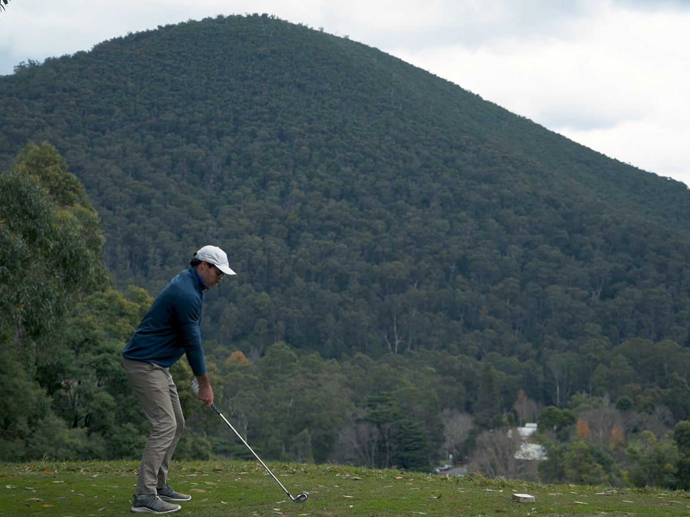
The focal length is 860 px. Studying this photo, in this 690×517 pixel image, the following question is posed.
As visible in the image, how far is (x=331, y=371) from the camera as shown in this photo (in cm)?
7609

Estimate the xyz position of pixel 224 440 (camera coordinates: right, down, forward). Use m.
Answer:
(-7.21, 10.93, 51.57)

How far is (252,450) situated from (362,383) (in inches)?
2562

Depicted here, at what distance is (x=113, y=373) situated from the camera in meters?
27.9

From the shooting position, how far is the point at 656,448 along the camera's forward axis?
3717 centimetres

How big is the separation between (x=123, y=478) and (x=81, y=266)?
9.95m

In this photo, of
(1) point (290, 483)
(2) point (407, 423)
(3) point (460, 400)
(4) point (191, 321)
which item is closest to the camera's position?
(4) point (191, 321)

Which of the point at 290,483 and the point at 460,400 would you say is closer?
the point at 290,483

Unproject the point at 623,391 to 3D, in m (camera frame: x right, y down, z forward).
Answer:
(24.62, 11.75, 75.45)

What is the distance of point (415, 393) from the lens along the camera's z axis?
62.6m

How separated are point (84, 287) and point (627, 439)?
52.6 meters

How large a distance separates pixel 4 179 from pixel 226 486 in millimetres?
11474

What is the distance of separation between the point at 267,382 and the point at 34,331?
176ft

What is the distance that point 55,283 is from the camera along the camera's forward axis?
17025 millimetres

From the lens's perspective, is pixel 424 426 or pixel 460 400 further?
pixel 460 400

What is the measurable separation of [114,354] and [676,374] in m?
57.9

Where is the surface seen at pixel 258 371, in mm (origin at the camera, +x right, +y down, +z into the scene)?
(-7430, 9720, 74142)

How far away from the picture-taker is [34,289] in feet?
52.8

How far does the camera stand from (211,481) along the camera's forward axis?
29.0ft

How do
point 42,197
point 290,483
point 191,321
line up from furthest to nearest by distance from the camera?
point 42,197
point 290,483
point 191,321

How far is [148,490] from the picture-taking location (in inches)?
267

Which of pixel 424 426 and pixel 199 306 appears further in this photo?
pixel 424 426

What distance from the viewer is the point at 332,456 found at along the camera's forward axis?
57461 millimetres
